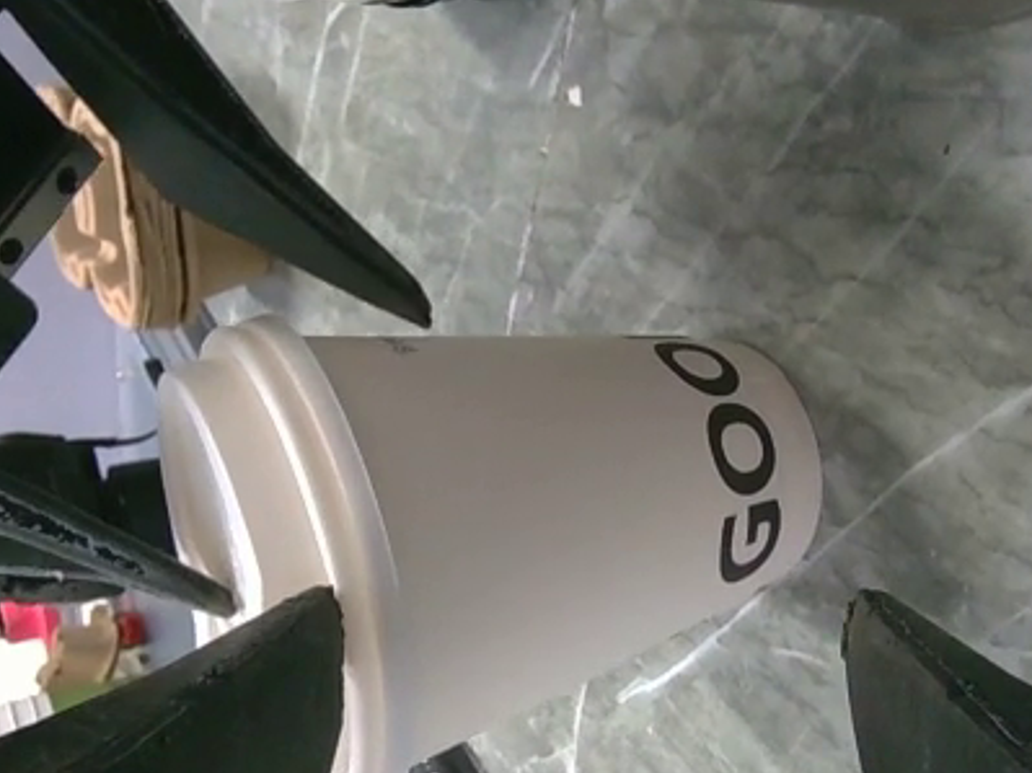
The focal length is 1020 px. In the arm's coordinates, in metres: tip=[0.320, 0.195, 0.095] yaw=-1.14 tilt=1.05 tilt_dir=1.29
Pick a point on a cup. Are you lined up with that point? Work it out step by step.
Cup: pixel (521, 513)
Spot straight below the gripper: (957, 509)
Error right in the image: about -0.026 m
Error up in the image: about 0.008 m
Image right, in the arm's axes = (cos(yaw), sin(yaw)) = (cos(-1.14), sin(-1.14)) = (0.418, -0.909)
Image up, in the arm's axes = (-sin(yaw), cos(yaw)) = (0.909, 0.418)
Move = error right * image right + error up * image up = -0.026 * (0.418, -0.909) + 0.008 * (0.909, 0.418) = (-0.004, 0.027) m
New position = tip + move = (0.320, 0.195) + (-0.004, 0.027) = (0.316, 0.222) m
Distance to move = sqrt((-0.004)^2 + 0.027^2) = 0.027 m
Lined up (within 0.02 m)? 0.027 >= 0.02, so no
